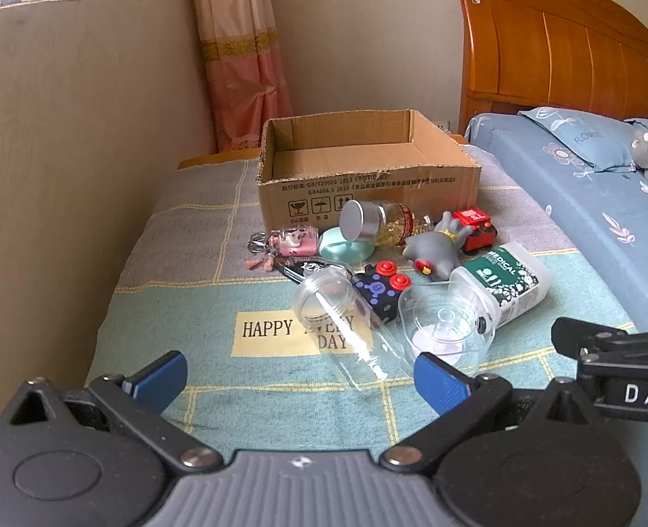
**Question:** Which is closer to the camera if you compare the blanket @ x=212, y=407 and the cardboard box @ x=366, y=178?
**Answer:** The blanket

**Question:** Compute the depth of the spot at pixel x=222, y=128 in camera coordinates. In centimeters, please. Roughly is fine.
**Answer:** 102 centimeters

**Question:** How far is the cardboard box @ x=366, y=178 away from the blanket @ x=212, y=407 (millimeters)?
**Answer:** 261 millimeters

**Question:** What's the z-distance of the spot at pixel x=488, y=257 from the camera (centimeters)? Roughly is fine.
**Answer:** 30 centimeters

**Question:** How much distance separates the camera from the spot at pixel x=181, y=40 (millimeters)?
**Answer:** 724 millimeters

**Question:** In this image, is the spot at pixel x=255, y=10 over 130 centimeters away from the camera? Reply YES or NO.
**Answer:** NO

